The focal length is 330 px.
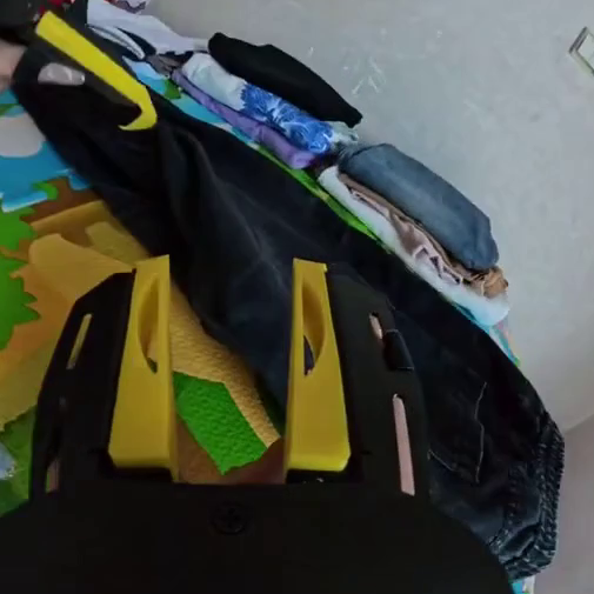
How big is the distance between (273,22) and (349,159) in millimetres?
738

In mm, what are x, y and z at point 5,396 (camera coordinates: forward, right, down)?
(180, -215, 84)

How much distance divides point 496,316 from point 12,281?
949mm

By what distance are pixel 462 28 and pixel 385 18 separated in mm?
271

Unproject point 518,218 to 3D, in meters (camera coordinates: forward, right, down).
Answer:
(1.085, 0.842, -0.267)

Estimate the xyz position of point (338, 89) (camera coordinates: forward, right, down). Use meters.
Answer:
(1.062, 0.177, -0.744)

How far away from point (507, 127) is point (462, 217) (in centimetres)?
47.1

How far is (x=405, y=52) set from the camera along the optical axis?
921 millimetres

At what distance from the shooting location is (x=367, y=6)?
33.93 inches

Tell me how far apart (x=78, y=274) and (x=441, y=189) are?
952 mm

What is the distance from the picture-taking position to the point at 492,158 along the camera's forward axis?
3.326ft

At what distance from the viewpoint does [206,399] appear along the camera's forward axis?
281mm

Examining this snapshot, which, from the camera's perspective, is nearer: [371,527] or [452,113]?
[371,527]

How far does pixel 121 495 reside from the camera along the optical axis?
0.152 ft

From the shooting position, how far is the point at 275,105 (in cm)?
70.9

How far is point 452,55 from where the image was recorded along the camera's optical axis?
87.5cm

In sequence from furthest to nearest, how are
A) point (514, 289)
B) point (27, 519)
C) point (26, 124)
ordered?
point (514, 289) > point (26, 124) > point (27, 519)

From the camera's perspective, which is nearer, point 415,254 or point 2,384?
point 2,384

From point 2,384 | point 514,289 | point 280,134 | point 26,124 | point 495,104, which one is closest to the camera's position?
point 2,384

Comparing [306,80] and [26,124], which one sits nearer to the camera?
[26,124]

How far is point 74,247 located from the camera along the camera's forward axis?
28.9cm

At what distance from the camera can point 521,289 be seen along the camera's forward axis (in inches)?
47.80

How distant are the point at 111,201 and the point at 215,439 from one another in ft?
0.96
